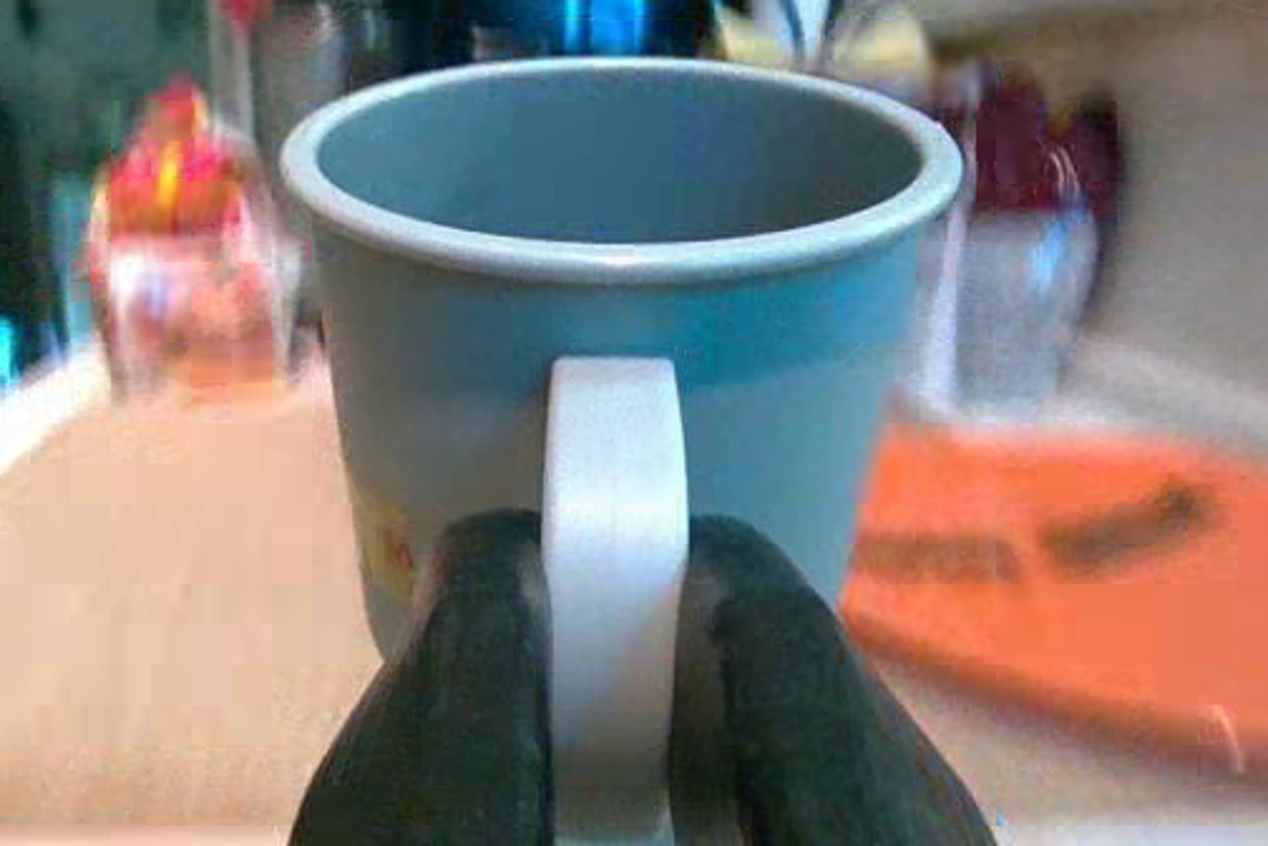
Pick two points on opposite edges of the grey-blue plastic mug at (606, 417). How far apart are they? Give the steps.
Physical size ≈ 6.9 cm
Opposite edges: (348, 467), (894, 363)
Size in pixels = √((894 - 348)² + (467 - 363)²) = 556 px
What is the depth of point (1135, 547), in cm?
33.8
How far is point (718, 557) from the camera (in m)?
0.082
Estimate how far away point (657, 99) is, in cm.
15.9
